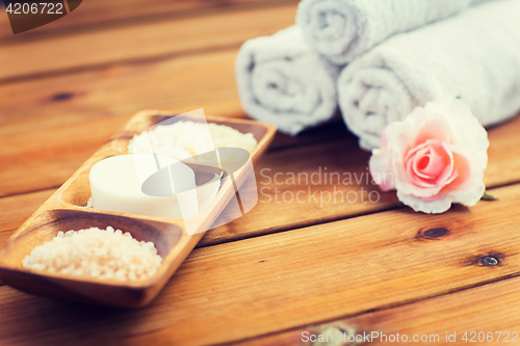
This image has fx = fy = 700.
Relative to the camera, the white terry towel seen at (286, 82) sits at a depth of 56.4 centimeters.
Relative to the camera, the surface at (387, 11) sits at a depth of 50.0 centimeters.
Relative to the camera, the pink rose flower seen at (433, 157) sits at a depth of 44.5 centimeters.
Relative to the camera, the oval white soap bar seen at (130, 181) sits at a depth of 43.3 centimeters.
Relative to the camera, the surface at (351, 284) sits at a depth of 40.4 centimeters.
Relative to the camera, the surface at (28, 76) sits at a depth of 73.1 centimeters.
